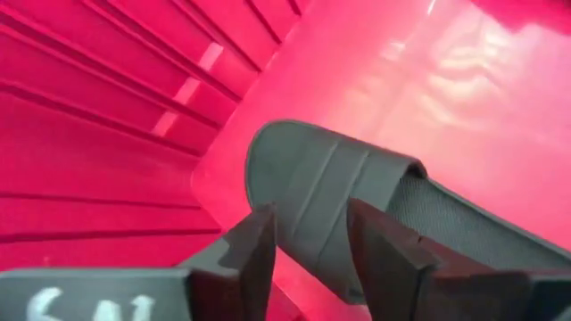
Q: How far is it, along the gripper's heading, from the fingertips to the strap at (330, 182) in centimetres?
A: 6.8
Q: How far is the strap at (330, 182) laterally from where the fingertips are in centimetres? Use signs: + is right.
A: 1.6
